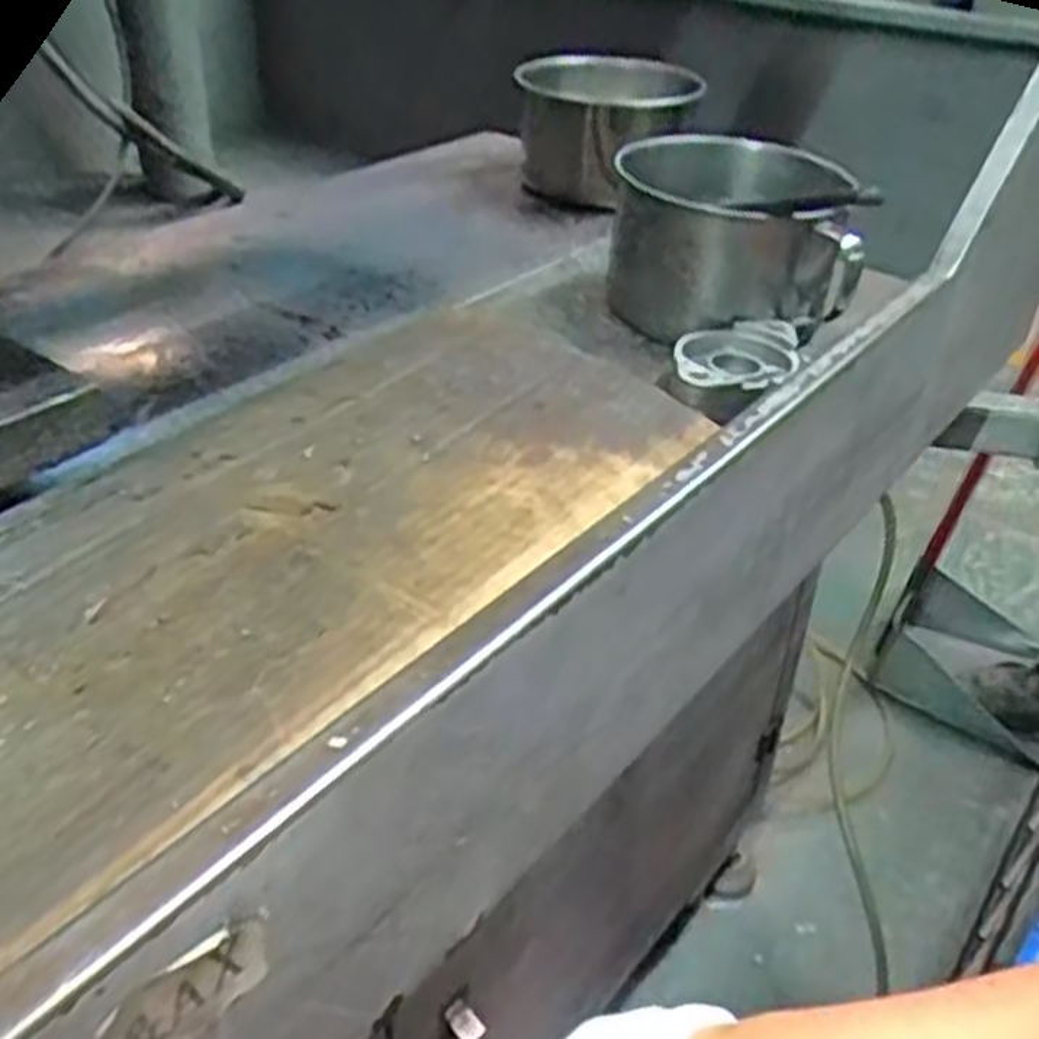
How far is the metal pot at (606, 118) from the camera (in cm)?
82.0
